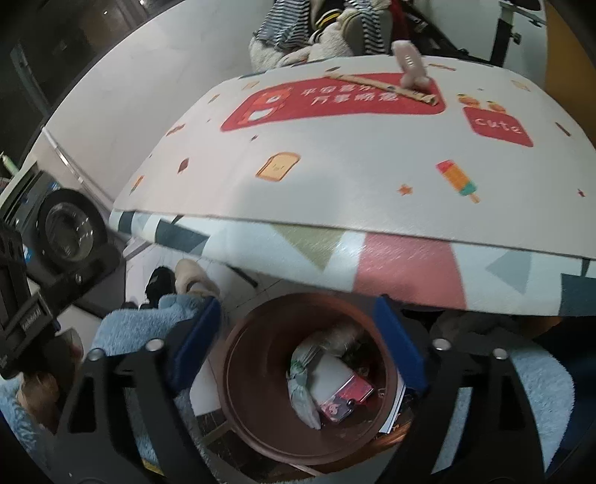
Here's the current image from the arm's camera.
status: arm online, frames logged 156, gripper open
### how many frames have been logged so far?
156 frames

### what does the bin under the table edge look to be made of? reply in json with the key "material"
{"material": "plastic"}

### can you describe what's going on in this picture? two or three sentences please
a gripper is held over an open bin with some trash in it, beside a table with a white cover decorated with little food drawings and red patches. someone in fuzzy light blue clothing seems to be sitting there, and a front-loading machine with a round door is off to the left. some stuffed toys or striped fabric sit past the far edge of the table.

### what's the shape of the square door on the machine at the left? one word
round

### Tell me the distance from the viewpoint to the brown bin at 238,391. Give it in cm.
30.6

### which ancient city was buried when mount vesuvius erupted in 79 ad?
pompeii was buried by that eruption.

